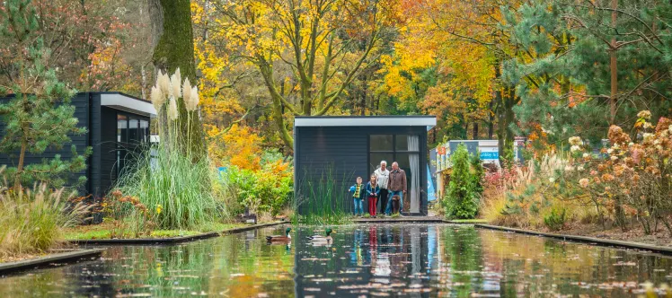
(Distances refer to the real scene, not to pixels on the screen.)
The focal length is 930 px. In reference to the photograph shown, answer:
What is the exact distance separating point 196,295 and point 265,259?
4204mm

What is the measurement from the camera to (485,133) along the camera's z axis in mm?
63219

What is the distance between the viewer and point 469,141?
145 ft

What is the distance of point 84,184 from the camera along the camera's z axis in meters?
24.6

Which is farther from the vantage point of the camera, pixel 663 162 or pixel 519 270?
pixel 663 162

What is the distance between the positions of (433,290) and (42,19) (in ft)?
94.2

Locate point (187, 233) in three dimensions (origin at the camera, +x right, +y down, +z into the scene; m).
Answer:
(-2.73, 1.56, 17.11)

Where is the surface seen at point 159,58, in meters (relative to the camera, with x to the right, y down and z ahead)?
(-4.06, -2.08, 21.48)

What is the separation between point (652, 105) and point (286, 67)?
30901 millimetres

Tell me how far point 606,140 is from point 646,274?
9073 millimetres

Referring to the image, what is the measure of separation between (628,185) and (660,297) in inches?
327

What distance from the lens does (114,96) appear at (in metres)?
25.3

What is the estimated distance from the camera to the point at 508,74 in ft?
60.6

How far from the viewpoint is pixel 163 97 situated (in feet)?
59.6

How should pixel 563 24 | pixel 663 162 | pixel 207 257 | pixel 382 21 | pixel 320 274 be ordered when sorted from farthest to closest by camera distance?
pixel 382 21
pixel 563 24
pixel 663 162
pixel 207 257
pixel 320 274

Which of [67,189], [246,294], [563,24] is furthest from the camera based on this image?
[67,189]

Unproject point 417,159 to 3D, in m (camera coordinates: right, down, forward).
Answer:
(2.94, 0.37, 33.69)

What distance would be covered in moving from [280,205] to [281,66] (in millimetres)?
18989

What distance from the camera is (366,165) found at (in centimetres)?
3381

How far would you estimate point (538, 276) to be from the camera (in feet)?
29.9

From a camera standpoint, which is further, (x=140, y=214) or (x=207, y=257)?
(x=140, y=214)

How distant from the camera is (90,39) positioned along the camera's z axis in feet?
115

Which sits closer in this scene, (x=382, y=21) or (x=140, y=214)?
(x=140, y=214)
